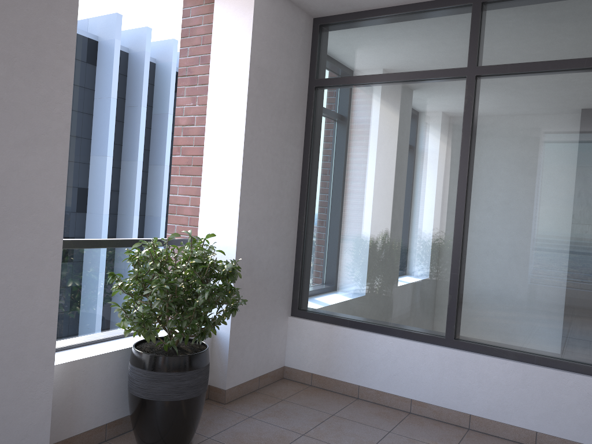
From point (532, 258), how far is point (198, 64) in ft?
8.63

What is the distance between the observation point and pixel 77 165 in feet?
195

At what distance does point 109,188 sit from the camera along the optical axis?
59.9 meters

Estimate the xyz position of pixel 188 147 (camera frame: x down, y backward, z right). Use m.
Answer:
(-0.54, -3.71, -0.78)

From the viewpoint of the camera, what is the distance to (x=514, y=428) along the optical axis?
3241 mm

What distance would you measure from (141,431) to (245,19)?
2.64m

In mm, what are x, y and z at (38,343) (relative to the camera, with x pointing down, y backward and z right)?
(543, -2286, -1148)

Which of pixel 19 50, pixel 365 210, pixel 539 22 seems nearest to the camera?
pixel 19 50

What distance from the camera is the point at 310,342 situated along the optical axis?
13.2 feet

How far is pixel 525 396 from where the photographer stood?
3.21 m

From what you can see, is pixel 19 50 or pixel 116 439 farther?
pixel 116 439

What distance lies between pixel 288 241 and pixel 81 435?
6.47 ft

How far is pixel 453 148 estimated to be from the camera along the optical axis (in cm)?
353

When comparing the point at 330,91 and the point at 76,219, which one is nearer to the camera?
the point at 330,91

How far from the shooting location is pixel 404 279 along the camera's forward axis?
369cm

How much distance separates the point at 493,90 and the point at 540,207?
32.9 inches

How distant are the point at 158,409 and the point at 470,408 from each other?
2.02 meters

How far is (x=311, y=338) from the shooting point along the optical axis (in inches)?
158

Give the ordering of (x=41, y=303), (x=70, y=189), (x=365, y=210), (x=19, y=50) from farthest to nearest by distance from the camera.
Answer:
(x=70, y=189) > (x=365, y=210) > (x=41, y=303) > (x=19, y=50)

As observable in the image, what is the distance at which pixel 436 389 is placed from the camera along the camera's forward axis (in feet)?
11.5

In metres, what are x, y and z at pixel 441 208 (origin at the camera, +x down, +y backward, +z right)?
(-0.09, -3.57, 1.01)

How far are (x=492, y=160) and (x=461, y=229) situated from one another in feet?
1.64
